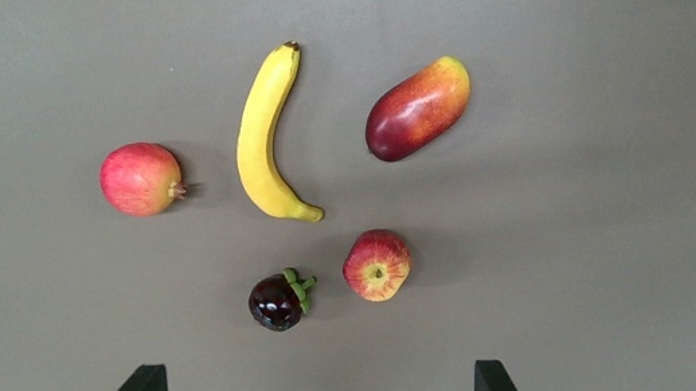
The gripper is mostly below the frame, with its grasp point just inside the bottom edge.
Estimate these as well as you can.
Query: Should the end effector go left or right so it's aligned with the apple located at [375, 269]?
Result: right
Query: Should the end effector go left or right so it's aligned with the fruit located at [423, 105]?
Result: right
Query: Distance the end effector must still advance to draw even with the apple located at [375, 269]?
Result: 36.4 cm
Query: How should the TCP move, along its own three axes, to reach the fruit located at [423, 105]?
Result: right by 7.2 cm / up by 10.1 cm / forward by 34.0 cm
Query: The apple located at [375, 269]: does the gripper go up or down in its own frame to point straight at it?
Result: down
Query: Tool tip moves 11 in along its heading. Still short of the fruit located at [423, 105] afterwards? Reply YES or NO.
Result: YES
